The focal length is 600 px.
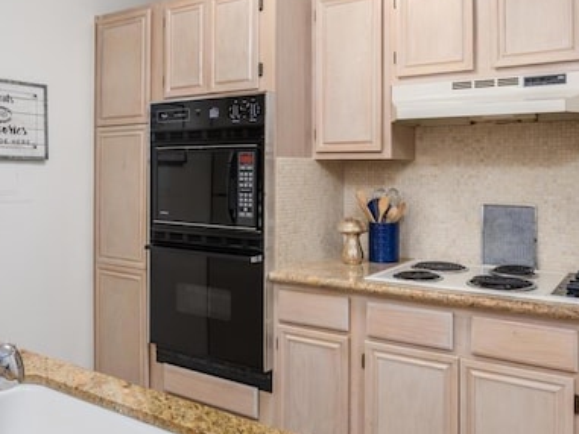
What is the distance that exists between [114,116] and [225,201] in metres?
0.91

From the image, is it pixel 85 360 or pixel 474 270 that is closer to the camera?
pixel 474 270

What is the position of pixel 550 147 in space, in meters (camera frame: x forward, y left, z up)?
(2.62, -1.12, 0.30)

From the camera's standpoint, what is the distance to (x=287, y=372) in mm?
2612

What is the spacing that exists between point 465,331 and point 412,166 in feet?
3.35

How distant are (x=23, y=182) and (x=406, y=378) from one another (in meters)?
2.02

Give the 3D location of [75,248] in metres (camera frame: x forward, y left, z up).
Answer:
(3.19, 1.15, -0.17)

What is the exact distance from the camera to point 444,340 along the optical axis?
2207 mm

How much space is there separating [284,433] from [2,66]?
253 centimetres

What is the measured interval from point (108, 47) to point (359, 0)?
1.38m

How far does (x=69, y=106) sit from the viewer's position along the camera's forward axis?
123 inches

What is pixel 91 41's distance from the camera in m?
3.23

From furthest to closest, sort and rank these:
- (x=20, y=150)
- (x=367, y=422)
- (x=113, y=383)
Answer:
(x=20, y=150), (x=367, y=422), (x=113, y=383)

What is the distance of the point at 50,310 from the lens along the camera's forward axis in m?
3.08

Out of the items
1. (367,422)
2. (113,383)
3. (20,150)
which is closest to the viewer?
(113,383)

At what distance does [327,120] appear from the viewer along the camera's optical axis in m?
2.78

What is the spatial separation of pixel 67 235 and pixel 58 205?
0.17 metres

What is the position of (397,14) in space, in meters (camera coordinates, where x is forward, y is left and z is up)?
(2.58, -0.46, 0.87)

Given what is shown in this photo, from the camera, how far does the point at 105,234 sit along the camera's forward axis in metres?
3.21

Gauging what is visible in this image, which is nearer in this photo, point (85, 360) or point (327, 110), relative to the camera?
point (327, 110)

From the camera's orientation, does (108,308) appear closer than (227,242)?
No

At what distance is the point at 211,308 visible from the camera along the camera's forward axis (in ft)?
9.10

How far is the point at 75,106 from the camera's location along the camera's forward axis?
124 inches
